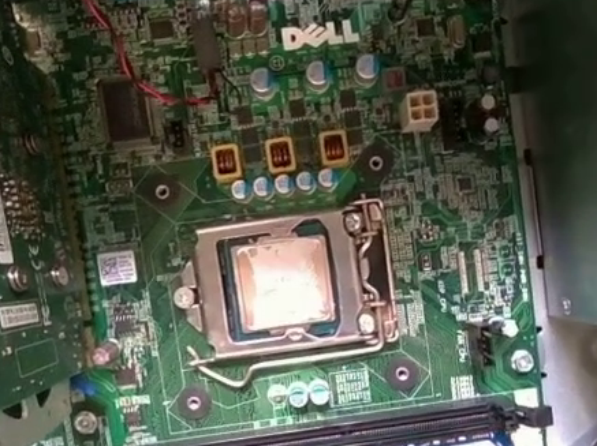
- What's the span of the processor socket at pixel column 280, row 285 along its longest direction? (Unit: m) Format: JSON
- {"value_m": 0.074}
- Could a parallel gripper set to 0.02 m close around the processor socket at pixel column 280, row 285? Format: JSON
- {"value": false}
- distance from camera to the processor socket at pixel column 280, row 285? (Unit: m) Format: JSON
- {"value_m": 0.185}
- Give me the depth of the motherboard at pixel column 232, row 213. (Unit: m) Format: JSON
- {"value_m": 0.186}
